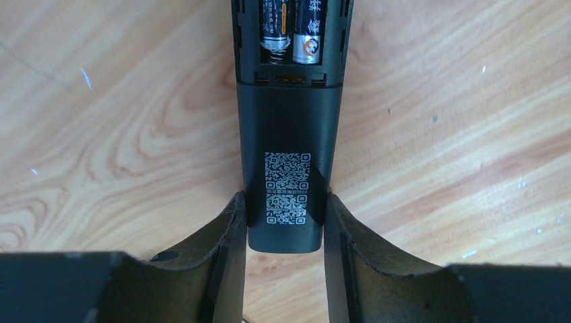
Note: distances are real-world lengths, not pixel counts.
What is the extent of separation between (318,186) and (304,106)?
3.7 centimetres

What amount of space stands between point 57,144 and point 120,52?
60 mm

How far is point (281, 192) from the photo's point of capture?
0.419ft

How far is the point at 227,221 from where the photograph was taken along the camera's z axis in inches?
4.03

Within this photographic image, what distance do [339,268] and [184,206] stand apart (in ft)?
0.321

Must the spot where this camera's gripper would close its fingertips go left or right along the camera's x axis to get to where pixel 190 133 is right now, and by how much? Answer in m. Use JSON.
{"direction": "left", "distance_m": 0.043}

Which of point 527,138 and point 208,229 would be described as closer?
point 208,229

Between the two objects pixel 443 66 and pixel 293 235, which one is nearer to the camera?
pixel 443 66

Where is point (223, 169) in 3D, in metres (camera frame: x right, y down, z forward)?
(-0.033, 0.003, 0.142)

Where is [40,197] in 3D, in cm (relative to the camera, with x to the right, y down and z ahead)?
(-13.4, 1.8, 15.3)

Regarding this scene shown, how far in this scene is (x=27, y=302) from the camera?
3.0 cm

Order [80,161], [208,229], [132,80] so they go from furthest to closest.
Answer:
[80,161]
[132,80]
[208,229]

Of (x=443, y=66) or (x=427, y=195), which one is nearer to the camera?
(x=443, y=66)

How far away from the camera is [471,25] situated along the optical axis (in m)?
0.104

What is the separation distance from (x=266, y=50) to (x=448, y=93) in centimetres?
7.7

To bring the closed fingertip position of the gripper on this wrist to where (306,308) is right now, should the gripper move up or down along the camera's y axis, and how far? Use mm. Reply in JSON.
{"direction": "down", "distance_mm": 87}

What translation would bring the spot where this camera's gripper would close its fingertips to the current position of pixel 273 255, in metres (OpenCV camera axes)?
(-0.009, 0.038, 0.028)

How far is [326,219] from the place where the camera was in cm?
12.7

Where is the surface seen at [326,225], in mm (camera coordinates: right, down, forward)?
(15, 27, 127)

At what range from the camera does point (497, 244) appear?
0.170m

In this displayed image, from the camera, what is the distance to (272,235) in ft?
0.462

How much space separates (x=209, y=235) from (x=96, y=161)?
0.089 meters

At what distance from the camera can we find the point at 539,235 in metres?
0.165

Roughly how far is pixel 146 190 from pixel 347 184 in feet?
0.336

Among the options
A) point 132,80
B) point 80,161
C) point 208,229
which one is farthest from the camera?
point 80,161

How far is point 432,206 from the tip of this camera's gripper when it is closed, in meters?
0.077

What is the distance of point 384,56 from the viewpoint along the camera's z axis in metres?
0.111
